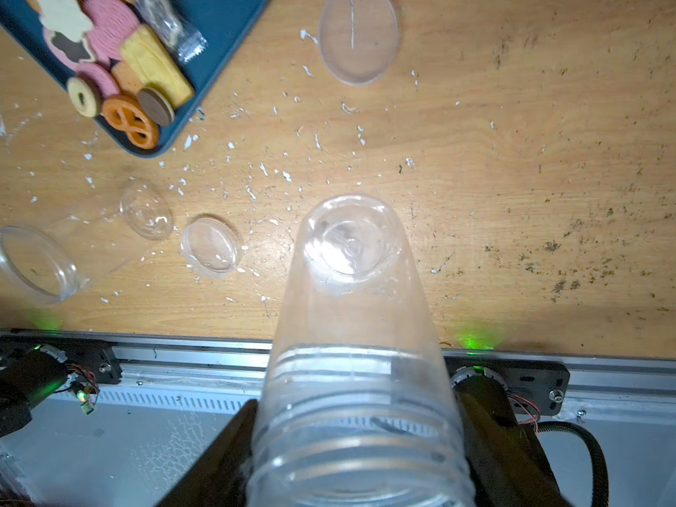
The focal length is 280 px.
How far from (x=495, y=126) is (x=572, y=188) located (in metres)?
0.09

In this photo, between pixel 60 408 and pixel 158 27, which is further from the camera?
pixel 60 408

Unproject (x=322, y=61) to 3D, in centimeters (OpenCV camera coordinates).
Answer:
(-1.3, -15.4, 24.4)

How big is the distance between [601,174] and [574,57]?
0.10 metres

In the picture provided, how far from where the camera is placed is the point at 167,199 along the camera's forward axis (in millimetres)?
325

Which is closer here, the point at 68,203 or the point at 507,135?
the point at 507,135

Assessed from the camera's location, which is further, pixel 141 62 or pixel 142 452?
pixel 142 452

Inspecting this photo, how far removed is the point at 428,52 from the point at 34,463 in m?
0.96

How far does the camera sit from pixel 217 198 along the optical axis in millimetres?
314

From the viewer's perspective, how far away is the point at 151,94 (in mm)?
255

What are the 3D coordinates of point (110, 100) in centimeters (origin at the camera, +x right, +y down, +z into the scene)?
(-20.7, -13.0, 27.0)

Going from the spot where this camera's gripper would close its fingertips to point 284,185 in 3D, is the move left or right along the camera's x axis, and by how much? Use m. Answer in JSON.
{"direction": "left", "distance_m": 0.059}

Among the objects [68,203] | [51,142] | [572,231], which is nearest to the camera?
[572,231]

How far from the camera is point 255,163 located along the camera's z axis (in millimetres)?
291

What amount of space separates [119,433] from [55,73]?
1.716 feet

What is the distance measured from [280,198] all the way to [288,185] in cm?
1.6

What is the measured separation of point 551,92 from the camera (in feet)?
0.72

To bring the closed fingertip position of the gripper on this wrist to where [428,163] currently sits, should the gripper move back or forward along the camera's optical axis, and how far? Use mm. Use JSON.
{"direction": "forward", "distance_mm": 165}

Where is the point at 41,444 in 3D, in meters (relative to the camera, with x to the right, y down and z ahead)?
(-0.569, 0.342, 0.582)

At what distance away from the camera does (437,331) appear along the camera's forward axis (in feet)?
1.08

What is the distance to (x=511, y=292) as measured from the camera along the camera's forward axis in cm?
29.5

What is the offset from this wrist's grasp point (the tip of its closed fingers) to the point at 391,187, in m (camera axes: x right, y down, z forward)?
(0.048, -0.110, 0.179)

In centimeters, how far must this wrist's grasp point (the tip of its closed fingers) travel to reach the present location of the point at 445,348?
27.8

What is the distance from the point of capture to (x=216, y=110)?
0.28 m

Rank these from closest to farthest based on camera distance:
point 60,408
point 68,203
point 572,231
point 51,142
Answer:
point 572,231 < point 51,142 < point 68,203 < point 60,408

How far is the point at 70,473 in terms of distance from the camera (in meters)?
0.61
